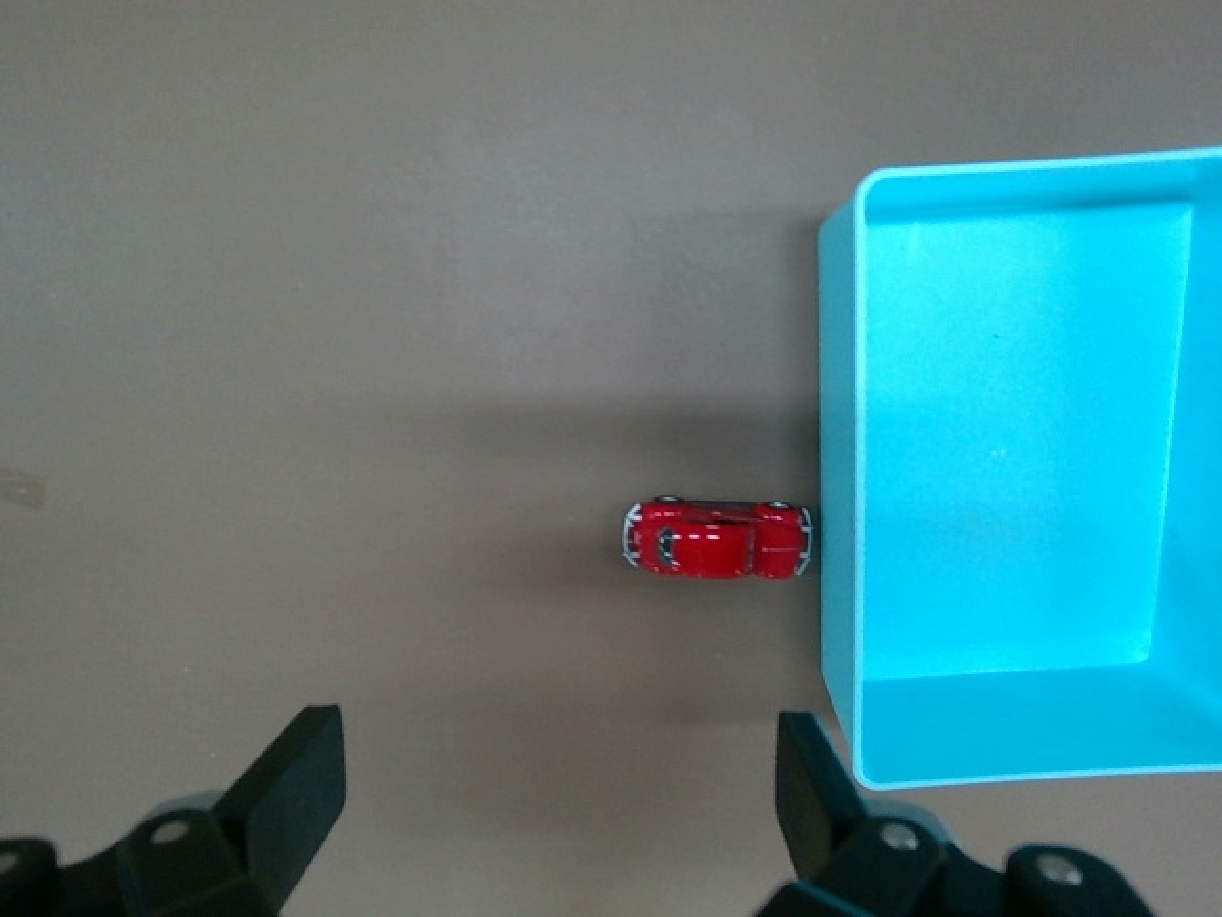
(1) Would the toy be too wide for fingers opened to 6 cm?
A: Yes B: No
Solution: B
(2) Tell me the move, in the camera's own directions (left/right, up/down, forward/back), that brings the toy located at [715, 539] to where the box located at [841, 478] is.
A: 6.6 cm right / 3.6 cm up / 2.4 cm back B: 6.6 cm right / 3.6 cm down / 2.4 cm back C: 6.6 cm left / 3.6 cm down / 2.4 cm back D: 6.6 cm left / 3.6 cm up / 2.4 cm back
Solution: A
